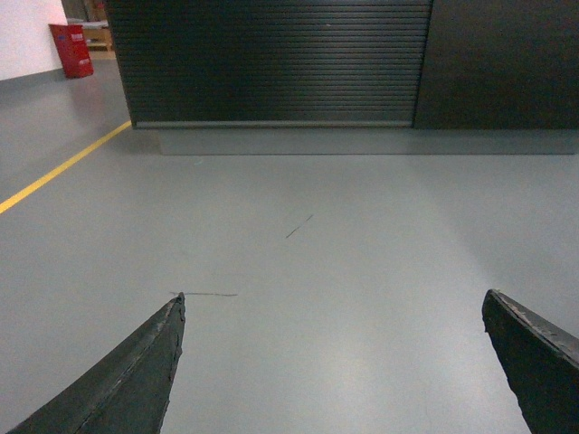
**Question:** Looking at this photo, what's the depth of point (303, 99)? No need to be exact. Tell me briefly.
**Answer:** Roughly 6 ft from the viewpoint.

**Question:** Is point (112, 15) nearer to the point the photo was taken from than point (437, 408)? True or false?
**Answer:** false

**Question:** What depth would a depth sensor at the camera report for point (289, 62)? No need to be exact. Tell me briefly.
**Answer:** Maybe 5 ft.

